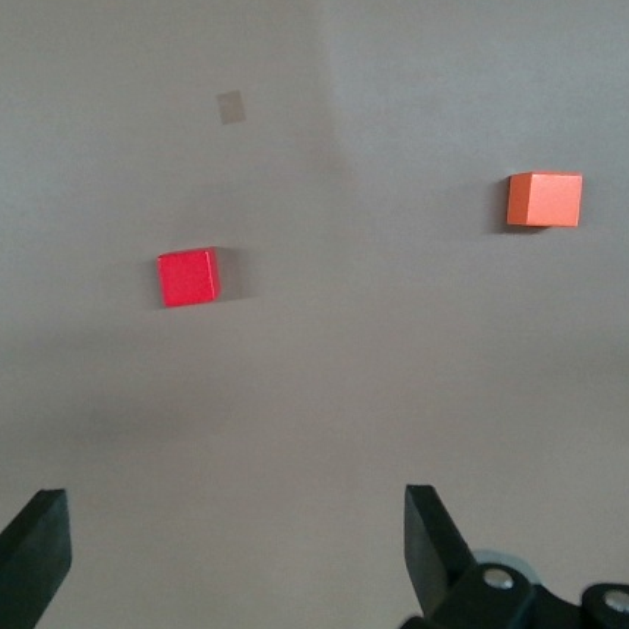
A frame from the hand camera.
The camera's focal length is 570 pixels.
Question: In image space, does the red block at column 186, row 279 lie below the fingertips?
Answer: Nope

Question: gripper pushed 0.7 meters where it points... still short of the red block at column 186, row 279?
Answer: Nope

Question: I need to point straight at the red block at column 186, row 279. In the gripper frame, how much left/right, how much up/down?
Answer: 7.5 centimeters left; 3.3 centimeters up

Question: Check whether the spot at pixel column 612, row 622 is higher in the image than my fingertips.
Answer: Nope

